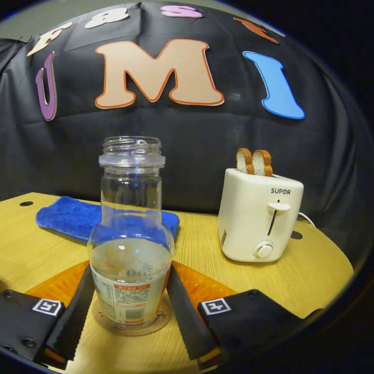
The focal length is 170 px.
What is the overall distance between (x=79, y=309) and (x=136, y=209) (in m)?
0.083

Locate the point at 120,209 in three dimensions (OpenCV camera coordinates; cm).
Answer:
(-3.8, 1.6, 9.0)

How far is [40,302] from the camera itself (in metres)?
0.040

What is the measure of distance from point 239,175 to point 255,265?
7.35 inches

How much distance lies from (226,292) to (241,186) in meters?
0.200

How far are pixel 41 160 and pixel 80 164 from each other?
232 mm

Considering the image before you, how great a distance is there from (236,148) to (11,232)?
0.647 meters

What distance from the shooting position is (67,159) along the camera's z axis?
1.570 ft

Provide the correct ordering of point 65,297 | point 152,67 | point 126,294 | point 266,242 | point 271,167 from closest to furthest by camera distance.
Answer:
point 65,297, point 126,294, point 266,242, point 271,167, point 152,67

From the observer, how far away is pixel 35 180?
0.514 m

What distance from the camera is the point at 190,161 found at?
1.525 ft

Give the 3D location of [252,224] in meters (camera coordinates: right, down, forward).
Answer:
(0.110, 0.064, 0.251)

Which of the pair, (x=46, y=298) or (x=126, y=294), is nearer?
(x=46, y=298)

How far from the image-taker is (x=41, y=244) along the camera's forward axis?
0.215 metres

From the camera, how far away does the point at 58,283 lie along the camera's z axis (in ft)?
0.227

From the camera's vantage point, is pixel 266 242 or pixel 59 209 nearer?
pixel 266 242

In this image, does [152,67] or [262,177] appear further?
[152,67]

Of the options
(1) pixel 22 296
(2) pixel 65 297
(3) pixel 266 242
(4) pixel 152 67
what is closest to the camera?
(1) pixel 22 296

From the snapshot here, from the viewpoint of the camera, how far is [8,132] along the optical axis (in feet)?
1.419

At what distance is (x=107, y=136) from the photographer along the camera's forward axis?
0.452 metres

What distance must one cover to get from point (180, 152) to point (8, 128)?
35.58 inches

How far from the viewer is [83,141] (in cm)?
45.6

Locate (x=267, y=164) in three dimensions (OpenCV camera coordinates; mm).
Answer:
(169, -50, 311)
